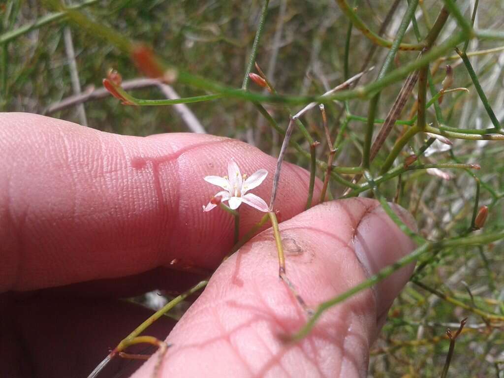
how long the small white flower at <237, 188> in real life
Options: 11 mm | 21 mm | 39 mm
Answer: 11 mm
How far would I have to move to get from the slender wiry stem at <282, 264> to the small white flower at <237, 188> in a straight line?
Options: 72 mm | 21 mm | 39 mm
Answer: 21 mm
